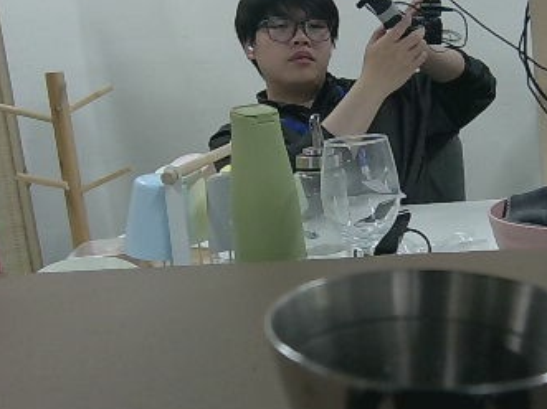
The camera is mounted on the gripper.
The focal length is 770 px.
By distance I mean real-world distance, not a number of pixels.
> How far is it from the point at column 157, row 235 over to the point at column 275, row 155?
roughly 19.0 centimeters
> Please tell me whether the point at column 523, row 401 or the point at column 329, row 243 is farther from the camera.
the point at column 329, row 243
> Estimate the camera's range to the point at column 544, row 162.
roughly 117.4 centimeters
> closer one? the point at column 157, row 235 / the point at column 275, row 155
the point at column 275, row 155
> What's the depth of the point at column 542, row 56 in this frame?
roughly 113.5 centimeters
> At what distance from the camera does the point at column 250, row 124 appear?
roughly 71.7 centimeters
